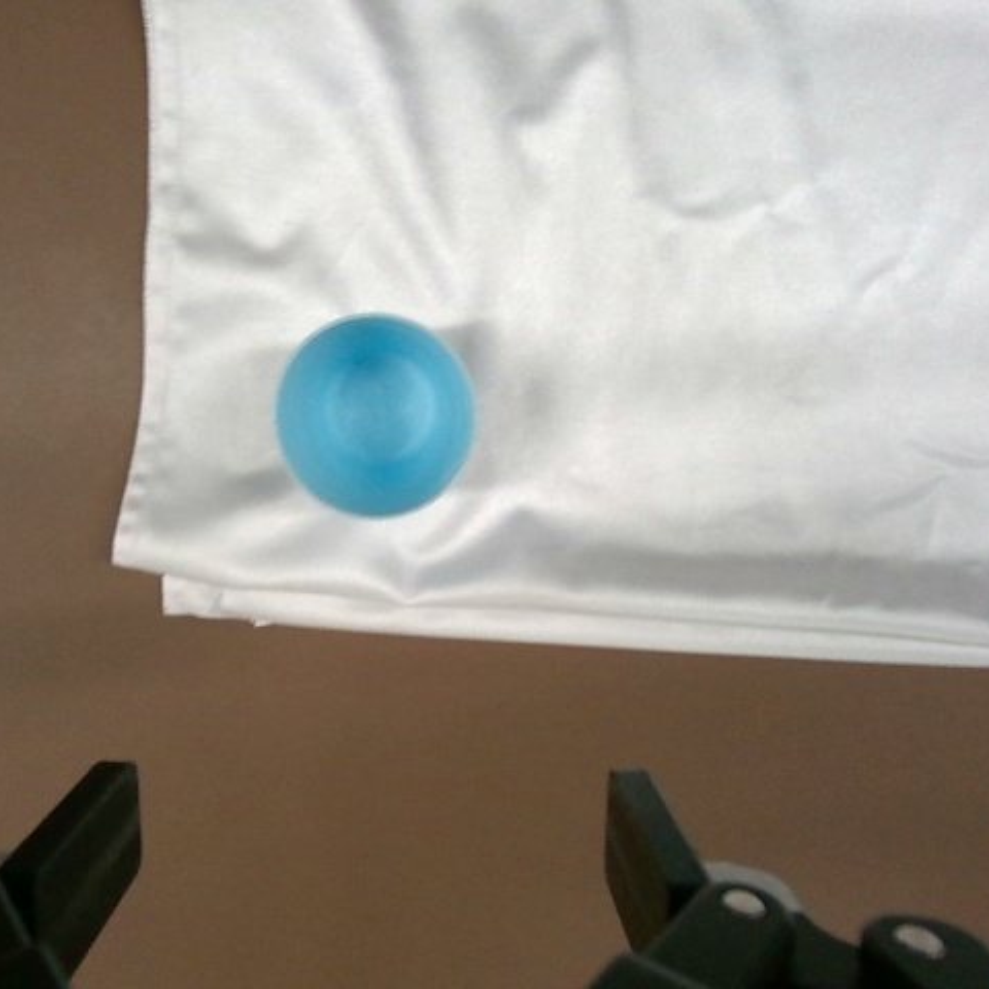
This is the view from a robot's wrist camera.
distance, fingertips to the small bright-blue plastic cup seen at (373,402)	16.6 cm
